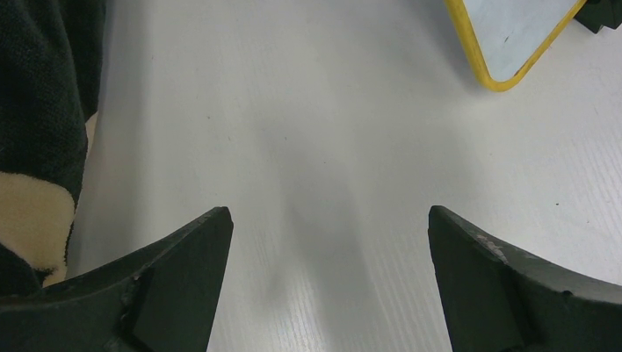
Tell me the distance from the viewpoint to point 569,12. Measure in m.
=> 0.202 m.
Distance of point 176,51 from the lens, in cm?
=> 25.8 cm.
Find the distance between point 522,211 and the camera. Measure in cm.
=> 21.1 cm.
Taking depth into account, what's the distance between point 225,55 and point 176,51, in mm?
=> 34 mm.
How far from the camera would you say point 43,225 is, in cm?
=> 18.6 cm.
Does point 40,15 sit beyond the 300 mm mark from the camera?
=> No.
